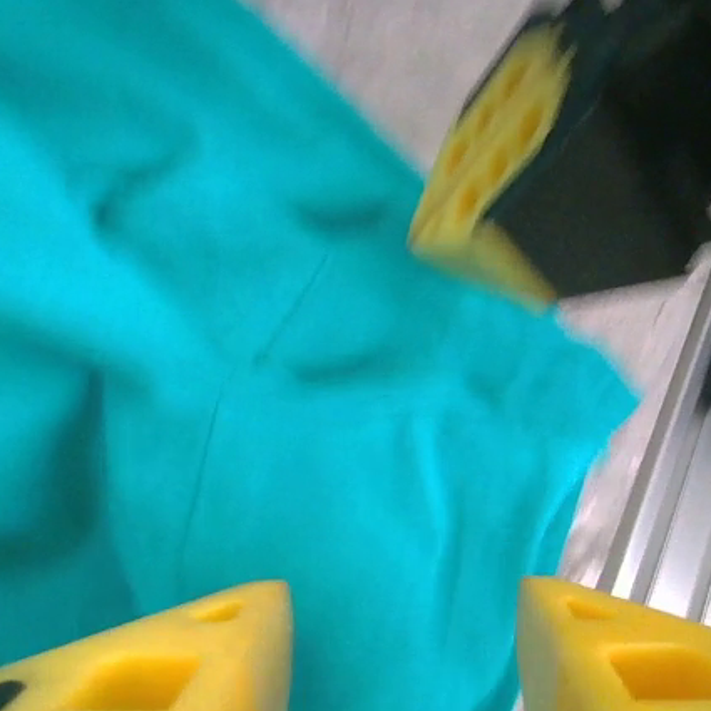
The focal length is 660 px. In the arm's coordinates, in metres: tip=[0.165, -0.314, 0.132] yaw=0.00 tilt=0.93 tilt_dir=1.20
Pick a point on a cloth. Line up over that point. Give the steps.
Cloth: pixel (99, 301)
Spot straight below the gripper: (234, 629)
Offset right in the image ≈ -0.049 m
Offset up in the image ≈ 0.085 m
Image right, in the arm's axes = (cos(yaw), sin(yaw)) = (cos(0.00), sin(0.00)) = (1.000, 0.000)
Image up, in the arm's axes = (-sin(yaw), cos(yaw)) = (0.000, 1.000)
Move = offset right · image right + offset up · image up = -0.049 · (1.000, 0.000) + 0.085 · (0.000, 1.000) = (-0.049, 0.085) m
Goal = tip + move = (0.165, -0.314) + (-0.049, 0.085) = (0.116, -0.229) m
Length of the move = √((-0.049)² + 0.085²) = 0.098 m
Lined up before the move (within 0.02 m)? 0.098 ≥ 0.02, so no
